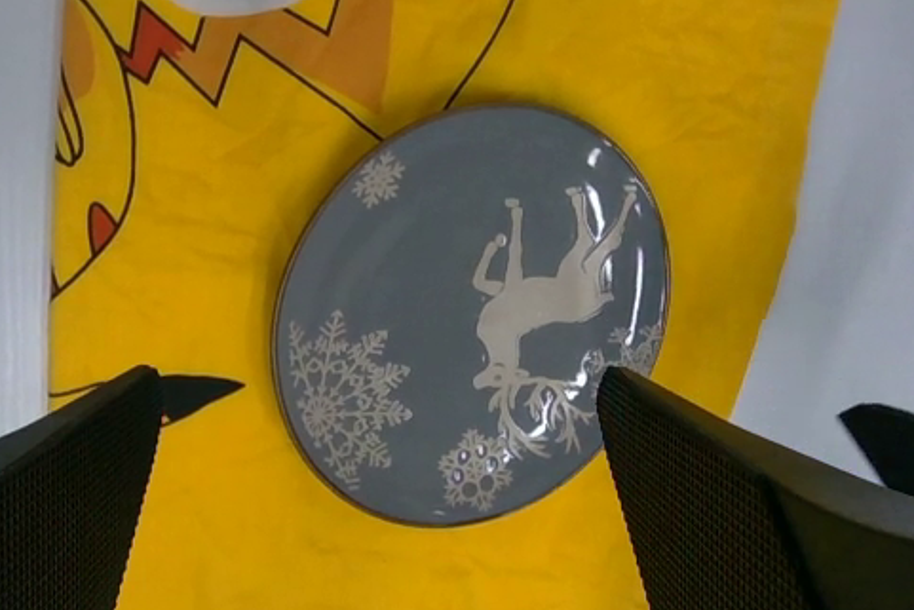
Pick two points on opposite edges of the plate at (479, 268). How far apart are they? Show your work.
True span ~ 20.9 cm
Opposite edges: (351, 501), (589, 125)
Span in the image = sqrt((589 - 351)**2 + (501 - 125)**2) = 445 px
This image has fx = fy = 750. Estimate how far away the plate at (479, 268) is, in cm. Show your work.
Distance = focal length * true span / span in the image = 750 * 20.9 / 445 = 35.2 cm
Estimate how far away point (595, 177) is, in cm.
36.0
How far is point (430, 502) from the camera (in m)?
0.378
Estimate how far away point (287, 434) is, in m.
0.351
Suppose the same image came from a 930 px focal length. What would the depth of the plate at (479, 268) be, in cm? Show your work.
Distance = focal length * true span / span in the image = 930 * 20.9 / 445 = 43.7 cm
